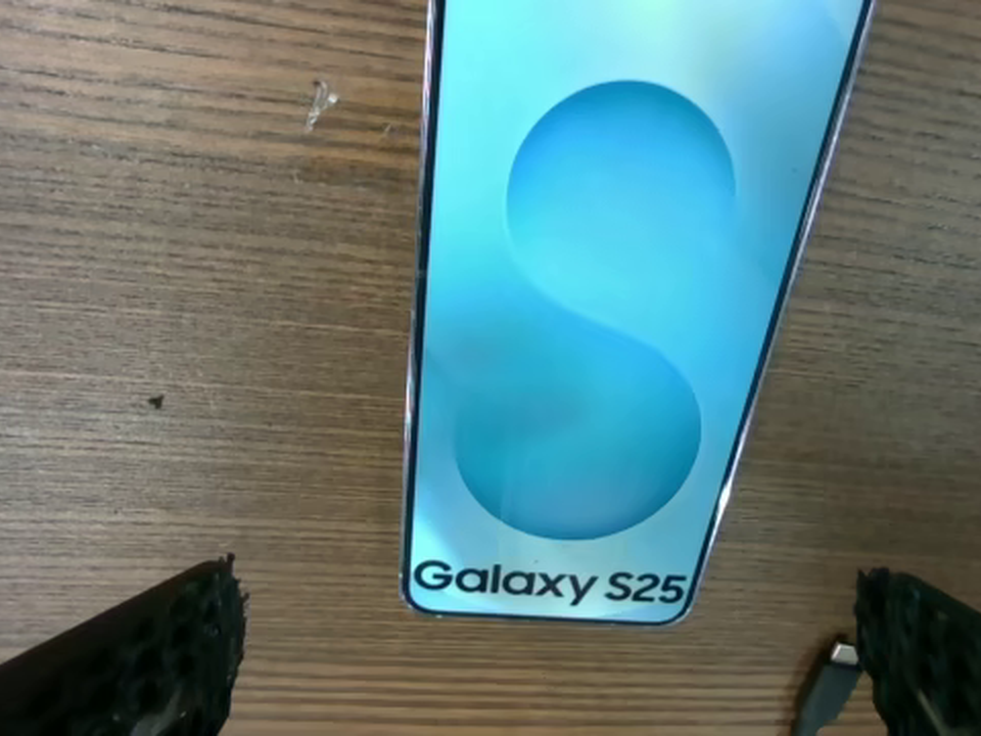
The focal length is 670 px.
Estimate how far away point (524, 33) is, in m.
0.105
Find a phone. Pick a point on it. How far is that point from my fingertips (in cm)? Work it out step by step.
Where the fingertips would meet: at (556, 604), depth ≈ 9.5 cm
Phone: at (632, 125), depth ≈ 11.2 cm
Forward = object depth - fingertip depth = 11.2 - 9.5 = 1.7 cm
Right of the fingertips ≈ 1.3 cm
Down from the fingertips ≈ -7.5 cm
Total distance = sqrt(forward^2 + right^2 + down^2) = sqrt(1.7^2 + 1.3^2 + (-7.5)^2) = 7.8 cm
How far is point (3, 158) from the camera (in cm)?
11.1
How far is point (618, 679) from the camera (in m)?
0.183
